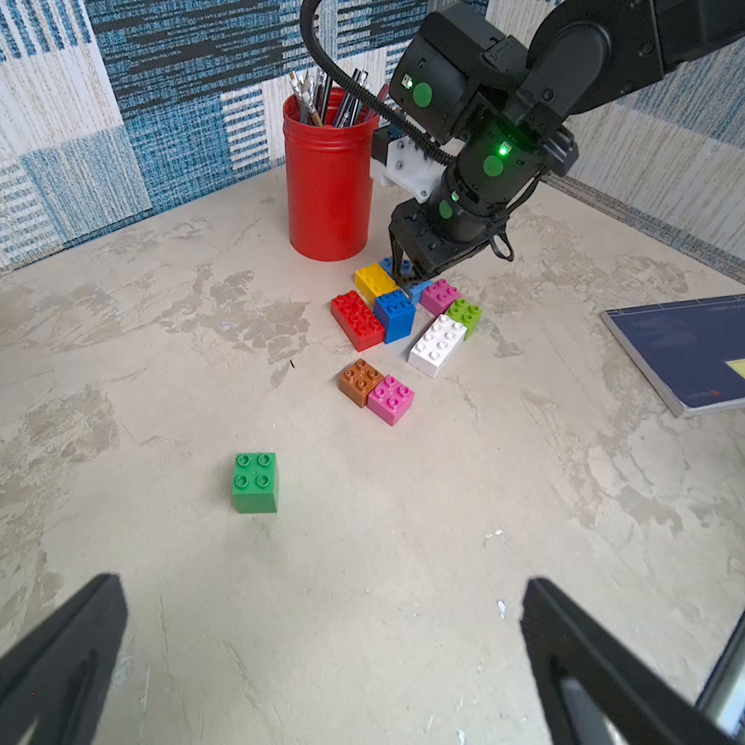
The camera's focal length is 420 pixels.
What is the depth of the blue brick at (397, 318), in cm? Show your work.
True span: about 4.6 cm
Edges: (388, 293), (404, 337)
Span in pixels = sqrt((404 - 388)^2 + (337 - 293)^2) = 47 px
Depth = focal length * true span / span in pixels = 420 * 4.6 / 47 = 41.1 cm
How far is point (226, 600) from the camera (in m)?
0.297
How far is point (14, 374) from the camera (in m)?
0.421
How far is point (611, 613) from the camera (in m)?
0.293
